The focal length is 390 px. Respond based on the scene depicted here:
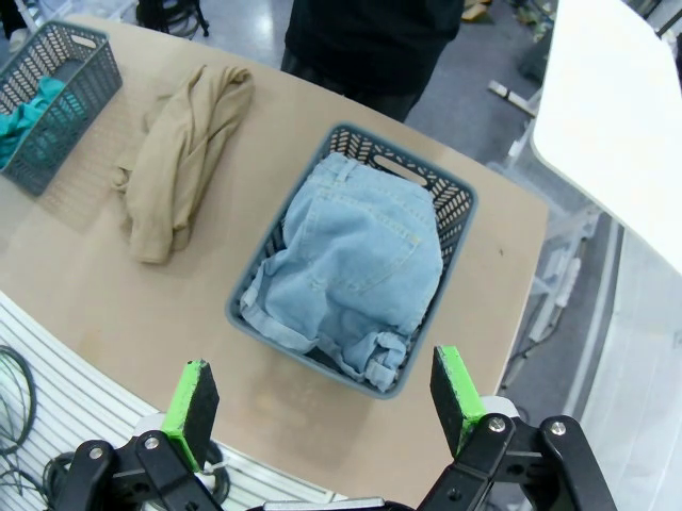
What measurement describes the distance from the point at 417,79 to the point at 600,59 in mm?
648

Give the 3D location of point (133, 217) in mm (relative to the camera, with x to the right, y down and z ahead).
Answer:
(-304, -71, 509)

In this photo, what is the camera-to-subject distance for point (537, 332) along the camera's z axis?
1.56 meters

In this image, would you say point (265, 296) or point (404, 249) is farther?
point (265, 296)

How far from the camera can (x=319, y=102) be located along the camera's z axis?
64.2 cm

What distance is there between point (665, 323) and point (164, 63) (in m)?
1.91

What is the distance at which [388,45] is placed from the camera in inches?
25.90

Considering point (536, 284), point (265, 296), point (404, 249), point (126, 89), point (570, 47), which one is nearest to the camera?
point (404, 249)

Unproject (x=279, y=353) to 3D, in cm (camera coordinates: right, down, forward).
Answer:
(-8.7, 12.5, 53.7)

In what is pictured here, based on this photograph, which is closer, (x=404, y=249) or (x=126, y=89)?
(x=404, y=249)

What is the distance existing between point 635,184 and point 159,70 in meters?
1.10

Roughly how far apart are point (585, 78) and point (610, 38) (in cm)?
36.3

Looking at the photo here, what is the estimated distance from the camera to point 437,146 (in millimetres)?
653

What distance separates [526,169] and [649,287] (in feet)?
2.75

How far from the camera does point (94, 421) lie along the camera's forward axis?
59.2cm

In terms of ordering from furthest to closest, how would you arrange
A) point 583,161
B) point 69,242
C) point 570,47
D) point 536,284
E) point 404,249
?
point 536,284
point 570,47
point 583,161
point 69,242
point 404,249

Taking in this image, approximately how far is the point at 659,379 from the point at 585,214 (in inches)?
33.36

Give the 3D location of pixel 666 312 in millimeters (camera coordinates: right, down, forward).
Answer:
(1384, 197, 1216)

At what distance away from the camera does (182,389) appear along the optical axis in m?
0.11

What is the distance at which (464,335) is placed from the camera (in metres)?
0.58

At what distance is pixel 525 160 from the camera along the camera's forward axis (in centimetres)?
171.2

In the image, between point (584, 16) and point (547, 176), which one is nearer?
point (584, 16)

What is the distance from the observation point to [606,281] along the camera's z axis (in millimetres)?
1663
